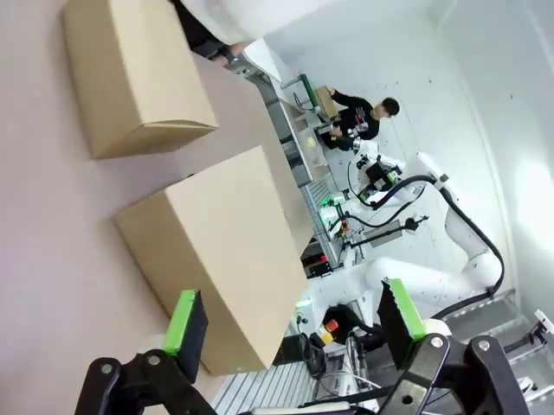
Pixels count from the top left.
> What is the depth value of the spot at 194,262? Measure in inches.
12.5in.
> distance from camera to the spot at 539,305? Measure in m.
2.377m.
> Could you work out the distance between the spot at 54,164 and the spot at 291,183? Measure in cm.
85.6cm.
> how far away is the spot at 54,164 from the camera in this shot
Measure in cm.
26.5cm.
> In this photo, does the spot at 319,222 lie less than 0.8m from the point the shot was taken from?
Nope.
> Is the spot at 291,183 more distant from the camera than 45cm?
Yep.
